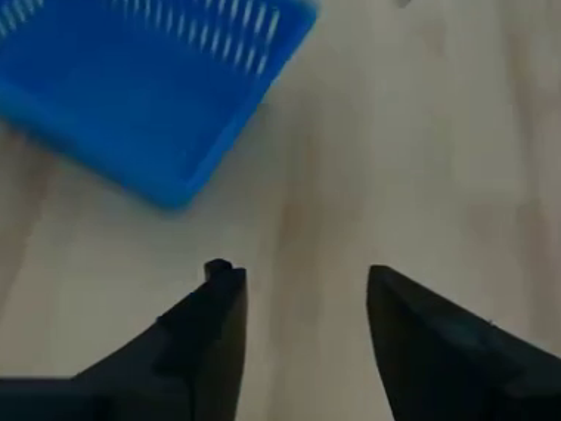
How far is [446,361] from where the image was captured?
0.07 m

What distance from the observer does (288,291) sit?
0.20 meters

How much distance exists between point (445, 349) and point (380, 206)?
160 millimetres

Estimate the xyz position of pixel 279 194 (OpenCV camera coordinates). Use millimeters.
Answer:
(0, -7, 221)

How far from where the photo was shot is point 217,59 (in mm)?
247

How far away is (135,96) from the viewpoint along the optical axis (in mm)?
232

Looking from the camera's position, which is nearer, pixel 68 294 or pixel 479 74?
pixel 68 294

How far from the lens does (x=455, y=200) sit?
0.24 metres

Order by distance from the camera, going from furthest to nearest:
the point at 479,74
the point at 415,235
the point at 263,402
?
1. the point at 479,74
2. the point at 415,235
3. the point at 263,402

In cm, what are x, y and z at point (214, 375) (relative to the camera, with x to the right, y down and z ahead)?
(-1.0, 2.4, 6.9)

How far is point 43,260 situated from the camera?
191 mm

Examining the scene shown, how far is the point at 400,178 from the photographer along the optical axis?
23.6cm

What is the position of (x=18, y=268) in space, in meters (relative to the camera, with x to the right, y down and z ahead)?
(-0.105, 0.023, 0.188)

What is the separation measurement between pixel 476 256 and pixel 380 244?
47 millimetres

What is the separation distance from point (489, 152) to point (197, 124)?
0.15 meters

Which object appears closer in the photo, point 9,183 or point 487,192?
point 9,183

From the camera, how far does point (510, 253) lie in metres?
0.23

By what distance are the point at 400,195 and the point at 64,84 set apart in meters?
0.17

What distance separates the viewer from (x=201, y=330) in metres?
0.07

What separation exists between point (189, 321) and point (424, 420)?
0.137 ft

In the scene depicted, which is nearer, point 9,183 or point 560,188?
point 9,183

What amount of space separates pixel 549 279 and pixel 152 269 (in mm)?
184

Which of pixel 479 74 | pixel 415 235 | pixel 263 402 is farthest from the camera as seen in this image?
pixel 479 74
